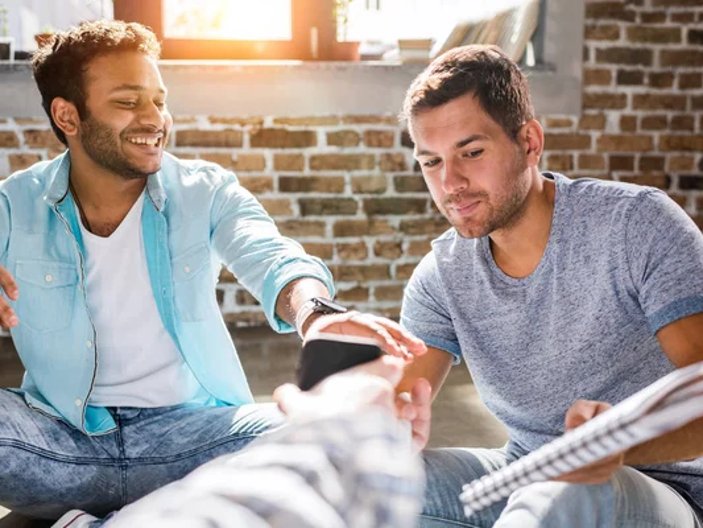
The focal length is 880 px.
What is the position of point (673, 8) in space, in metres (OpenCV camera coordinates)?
(1.54, -1.22, 4.18)

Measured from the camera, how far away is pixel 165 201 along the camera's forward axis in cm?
206

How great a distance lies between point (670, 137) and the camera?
14.0 ft

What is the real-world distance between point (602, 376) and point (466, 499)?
1.71ft

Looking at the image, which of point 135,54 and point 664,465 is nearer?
point 664,465

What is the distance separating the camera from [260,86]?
397 cm

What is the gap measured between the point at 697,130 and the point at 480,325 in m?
3.11

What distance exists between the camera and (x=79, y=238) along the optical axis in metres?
2.03

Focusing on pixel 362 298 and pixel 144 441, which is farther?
pixel 362 298

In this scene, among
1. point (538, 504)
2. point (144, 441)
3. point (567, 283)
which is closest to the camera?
point (538, 504)

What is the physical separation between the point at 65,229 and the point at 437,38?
276 centimetres

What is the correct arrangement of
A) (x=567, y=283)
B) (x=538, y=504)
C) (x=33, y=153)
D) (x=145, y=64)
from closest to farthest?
(x=538, y=504) < (x=567, y=283) < (x=145, y=64) < (x=33, y=153)

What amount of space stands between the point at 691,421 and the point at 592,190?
49cm

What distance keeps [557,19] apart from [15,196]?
9.42 ft

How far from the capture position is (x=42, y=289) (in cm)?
198

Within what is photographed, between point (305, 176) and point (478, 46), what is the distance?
2.38 meters

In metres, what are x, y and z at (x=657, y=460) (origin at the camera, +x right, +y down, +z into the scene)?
(0.43, 0.28, 1.24)

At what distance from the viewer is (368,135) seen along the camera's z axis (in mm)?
4074

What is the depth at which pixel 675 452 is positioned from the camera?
1.23m

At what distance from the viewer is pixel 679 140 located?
427 centimetres

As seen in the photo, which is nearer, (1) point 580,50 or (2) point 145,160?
(2) point 145,160

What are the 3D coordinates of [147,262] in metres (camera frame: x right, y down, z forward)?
(-0.47, 0.00, 2.01)

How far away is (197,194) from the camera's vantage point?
2097mm
